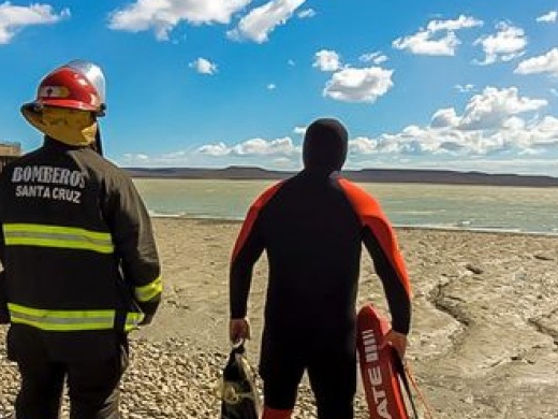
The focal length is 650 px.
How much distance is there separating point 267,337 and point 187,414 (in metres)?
1.91

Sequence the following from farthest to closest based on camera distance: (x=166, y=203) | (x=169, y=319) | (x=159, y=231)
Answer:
(x=166, y=203)
(x=159, y=231)
(x=169, y=319)

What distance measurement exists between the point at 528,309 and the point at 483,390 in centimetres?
438

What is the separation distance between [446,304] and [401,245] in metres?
8.38

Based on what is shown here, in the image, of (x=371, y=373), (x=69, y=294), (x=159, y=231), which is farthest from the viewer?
(x=159, y=231)

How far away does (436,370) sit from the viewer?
6.94 metres

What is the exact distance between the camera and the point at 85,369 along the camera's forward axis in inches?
103

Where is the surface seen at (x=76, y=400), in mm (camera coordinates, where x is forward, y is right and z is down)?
(2696, -852, 802)

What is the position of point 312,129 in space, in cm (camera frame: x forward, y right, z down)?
(320, 17, -39)

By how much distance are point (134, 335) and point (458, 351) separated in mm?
3829

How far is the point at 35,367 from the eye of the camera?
2707 millimetres

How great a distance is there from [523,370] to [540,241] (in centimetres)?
1396

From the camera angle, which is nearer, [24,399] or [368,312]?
[24,399]

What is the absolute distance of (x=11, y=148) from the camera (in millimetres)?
37308

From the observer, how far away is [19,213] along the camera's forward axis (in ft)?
8.54

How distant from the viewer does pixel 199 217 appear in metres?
31.6

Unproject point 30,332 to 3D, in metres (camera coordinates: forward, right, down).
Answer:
(2.66, -1.03, 0.51)

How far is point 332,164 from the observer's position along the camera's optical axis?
318 centimetres

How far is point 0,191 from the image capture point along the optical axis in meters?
2.68

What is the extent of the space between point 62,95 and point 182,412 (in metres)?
2.99

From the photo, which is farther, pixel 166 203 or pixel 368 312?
pixel 166 203

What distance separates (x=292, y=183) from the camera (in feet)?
10.4

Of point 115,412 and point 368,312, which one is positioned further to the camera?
point 368,312
